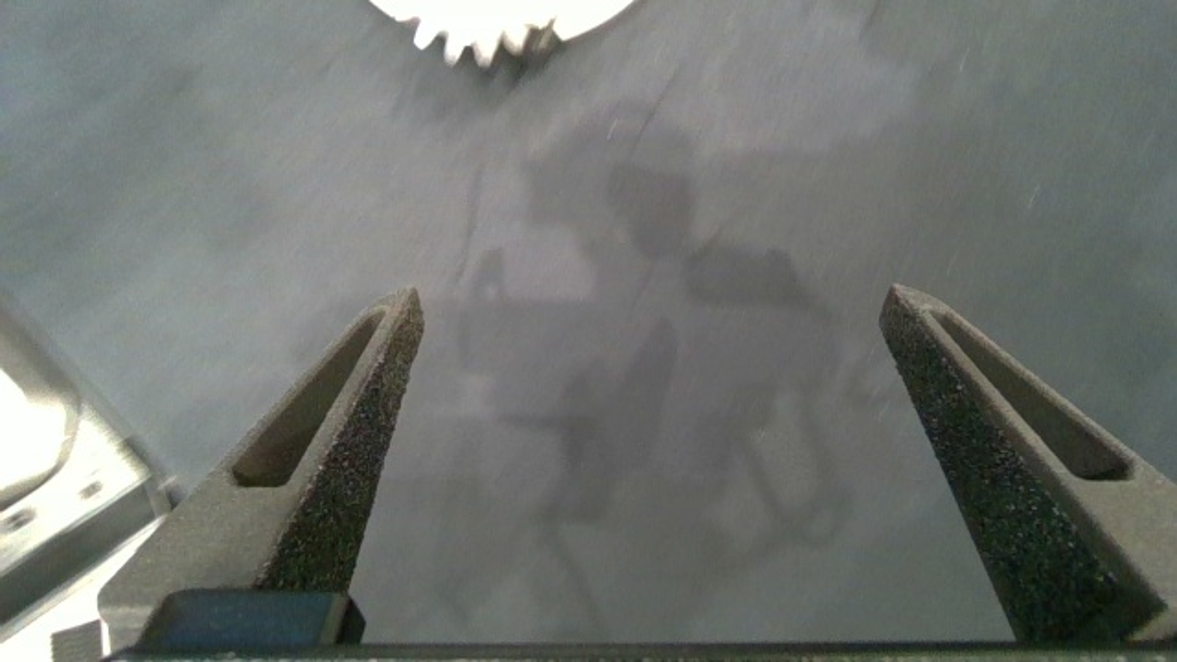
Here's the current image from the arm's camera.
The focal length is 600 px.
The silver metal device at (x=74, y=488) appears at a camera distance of 10.3 inches.
